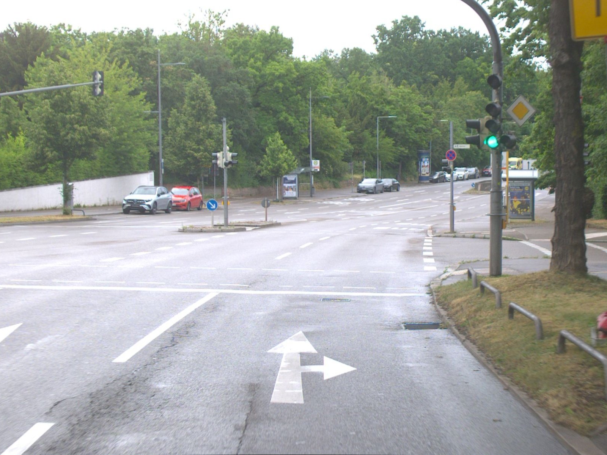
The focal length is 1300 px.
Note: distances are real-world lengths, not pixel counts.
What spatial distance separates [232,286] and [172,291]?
1.63m

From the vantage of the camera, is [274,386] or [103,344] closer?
[274,386]

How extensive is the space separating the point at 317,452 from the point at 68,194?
7231cm

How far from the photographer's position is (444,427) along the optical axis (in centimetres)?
888

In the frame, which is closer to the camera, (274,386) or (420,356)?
(274,386)

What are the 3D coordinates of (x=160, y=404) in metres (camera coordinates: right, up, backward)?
(-1.08, -1.33, -9.82)

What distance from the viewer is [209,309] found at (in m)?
17.3

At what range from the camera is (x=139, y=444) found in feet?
26.3

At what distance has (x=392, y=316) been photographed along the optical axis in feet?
55.6

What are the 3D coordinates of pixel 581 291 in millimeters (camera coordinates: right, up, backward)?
(3486, -798, -16387)

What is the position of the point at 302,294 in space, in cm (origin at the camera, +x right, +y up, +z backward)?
(-1, -102, -1993)

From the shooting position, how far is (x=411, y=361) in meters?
12.5

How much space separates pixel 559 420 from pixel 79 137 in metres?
57.8

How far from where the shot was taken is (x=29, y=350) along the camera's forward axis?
40.7 ft

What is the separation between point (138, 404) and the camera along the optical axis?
32.1 feet

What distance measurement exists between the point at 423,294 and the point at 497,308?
5.03 metres

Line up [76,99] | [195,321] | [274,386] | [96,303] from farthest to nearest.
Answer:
[76,99], [96,303], [195,321], [274,386]

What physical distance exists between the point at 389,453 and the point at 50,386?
138 inches

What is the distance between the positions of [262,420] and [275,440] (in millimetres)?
716

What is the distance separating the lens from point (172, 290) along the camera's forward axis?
789 inches

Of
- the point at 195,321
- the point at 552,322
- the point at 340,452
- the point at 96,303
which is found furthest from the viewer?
the point at 96,303

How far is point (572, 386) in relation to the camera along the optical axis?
32.1 ft
